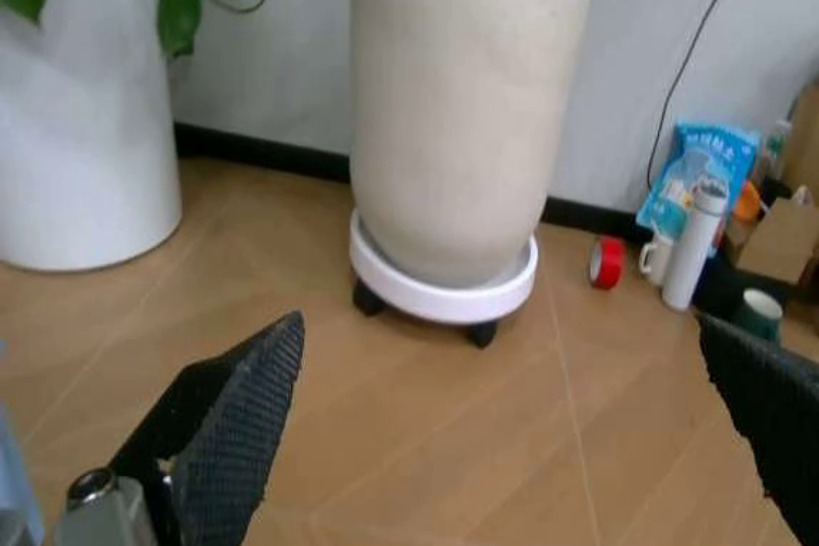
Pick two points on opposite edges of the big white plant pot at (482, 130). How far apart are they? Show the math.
Real size ≈ 35.3 cm
Opposite edges: (354, 130), (558, 130)
Size in the image = 558 − 354 = 204 px
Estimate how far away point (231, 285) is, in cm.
94.9
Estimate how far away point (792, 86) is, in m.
1.176
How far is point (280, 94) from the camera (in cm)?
124.4
